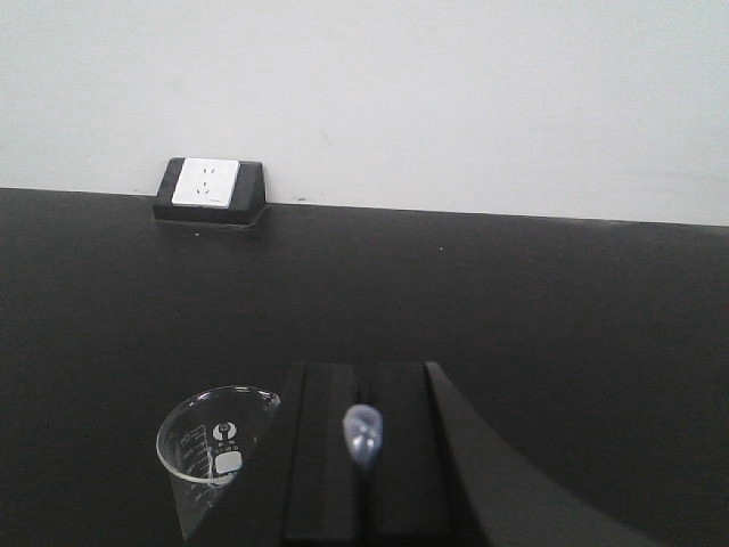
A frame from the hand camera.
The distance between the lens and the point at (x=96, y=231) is 79.8 centimeters.
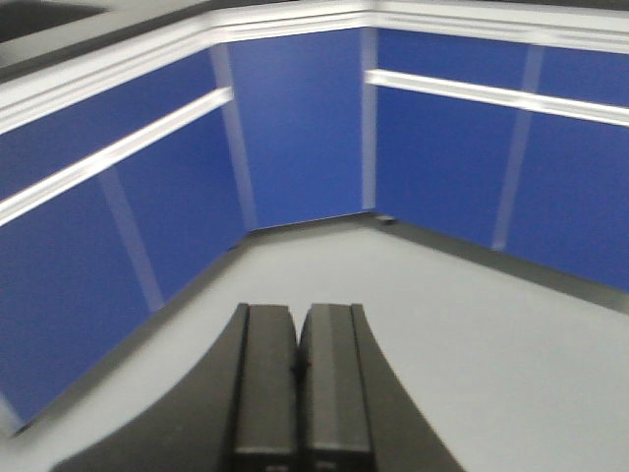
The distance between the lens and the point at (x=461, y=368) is 114.7 centimeters.
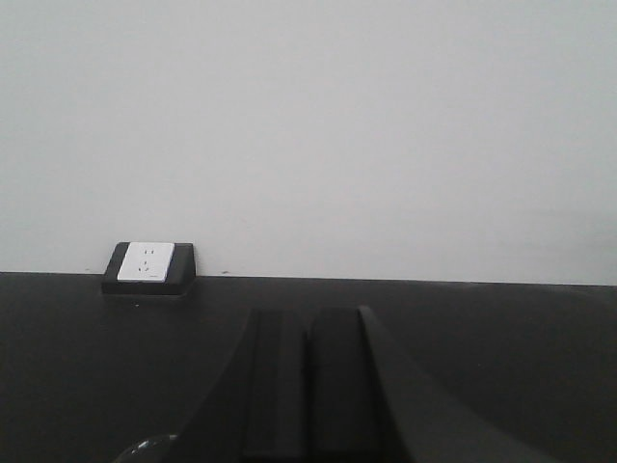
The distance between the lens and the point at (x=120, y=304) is 80.9 centimeters.
